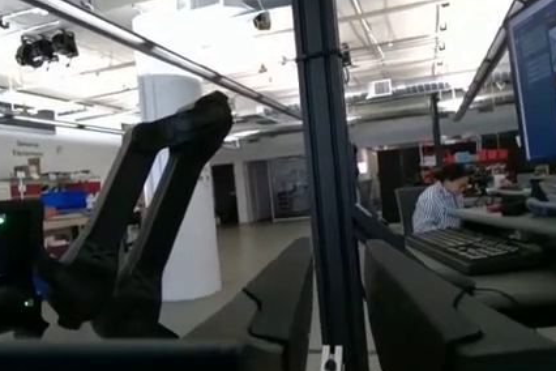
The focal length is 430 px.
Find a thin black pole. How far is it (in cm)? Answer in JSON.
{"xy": [329, 153], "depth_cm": 39.2}
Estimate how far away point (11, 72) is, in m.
4.965
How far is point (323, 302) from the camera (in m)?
0.398
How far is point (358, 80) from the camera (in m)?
5.201
